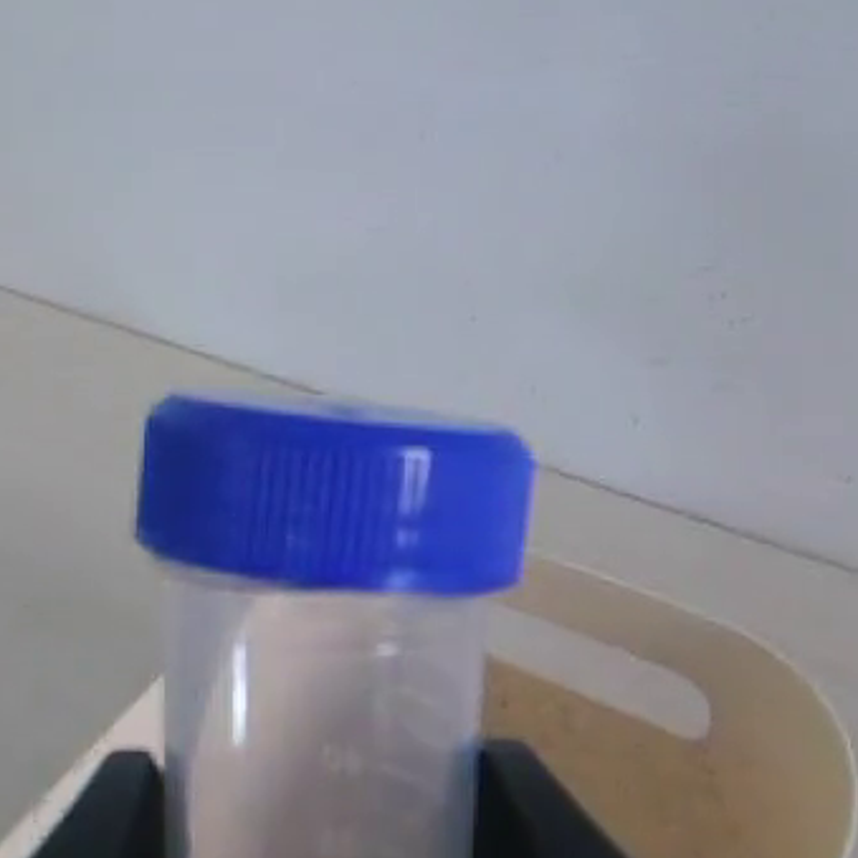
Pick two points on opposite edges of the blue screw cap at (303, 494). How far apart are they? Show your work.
Actual size ≈ 3.3 cm
Edges: (139, 476), (529, 520)
Apparent size = √((529 - 139)² + (520 - 476)²) = 392 px
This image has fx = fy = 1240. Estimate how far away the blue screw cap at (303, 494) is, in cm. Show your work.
Depth = focal length × actual size / apparent size = 1240 × 3.3 / 392 = 10.4 cm
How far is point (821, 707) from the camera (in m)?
0.315
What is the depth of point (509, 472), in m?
0.102
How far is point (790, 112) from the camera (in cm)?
42.4
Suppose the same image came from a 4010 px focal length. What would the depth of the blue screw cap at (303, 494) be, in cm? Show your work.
Depth = focal length × actual size / apparent size = 4010 × 3.3 / 392 = 33.8 cm
